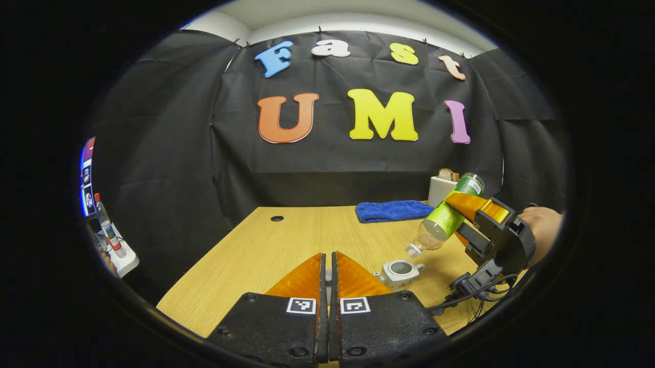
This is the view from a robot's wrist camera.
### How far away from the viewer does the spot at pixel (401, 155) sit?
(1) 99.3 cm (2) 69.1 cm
(2)

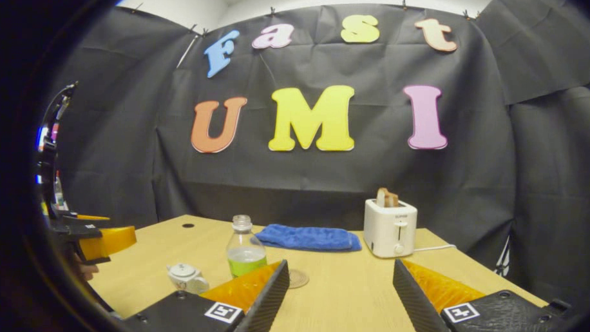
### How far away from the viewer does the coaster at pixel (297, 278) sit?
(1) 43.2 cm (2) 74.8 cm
(1)

